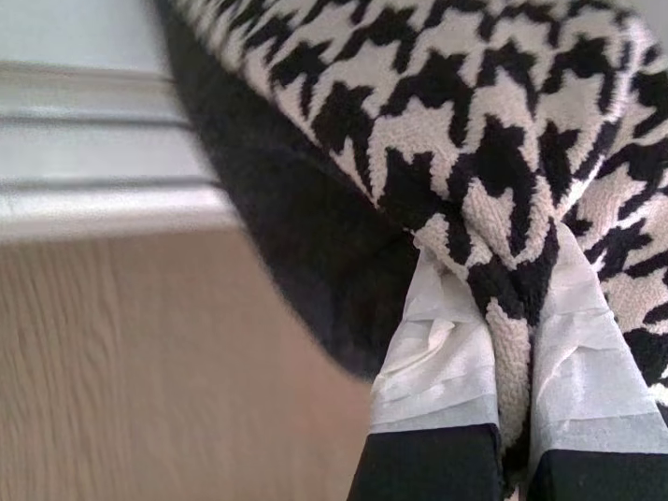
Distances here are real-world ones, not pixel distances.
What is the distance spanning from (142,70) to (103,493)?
13.32 inches

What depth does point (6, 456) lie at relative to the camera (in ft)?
1.627

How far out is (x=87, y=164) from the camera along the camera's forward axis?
1.446ft

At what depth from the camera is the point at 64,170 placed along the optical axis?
435 mm

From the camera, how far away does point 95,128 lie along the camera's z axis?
0.442 m

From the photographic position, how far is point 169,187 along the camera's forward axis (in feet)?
1.540

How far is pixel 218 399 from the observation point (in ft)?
1.890

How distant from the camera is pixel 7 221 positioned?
420mm

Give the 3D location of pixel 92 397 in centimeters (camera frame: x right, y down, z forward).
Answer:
(-18.9, 11.8, 52.4)

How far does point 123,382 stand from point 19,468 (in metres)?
0.091

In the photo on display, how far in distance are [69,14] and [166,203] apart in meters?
0.135

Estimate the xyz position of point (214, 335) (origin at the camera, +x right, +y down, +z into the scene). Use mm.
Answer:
(-104, 76, 570)

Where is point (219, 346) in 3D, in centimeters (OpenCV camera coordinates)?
(-10.1, 8.7, 57.4)

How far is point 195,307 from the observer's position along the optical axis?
0.560 metres

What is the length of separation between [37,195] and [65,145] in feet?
0.122

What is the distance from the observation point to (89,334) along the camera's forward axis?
0.519 metres

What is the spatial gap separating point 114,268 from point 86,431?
0.131m

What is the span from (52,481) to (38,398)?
6.8cm
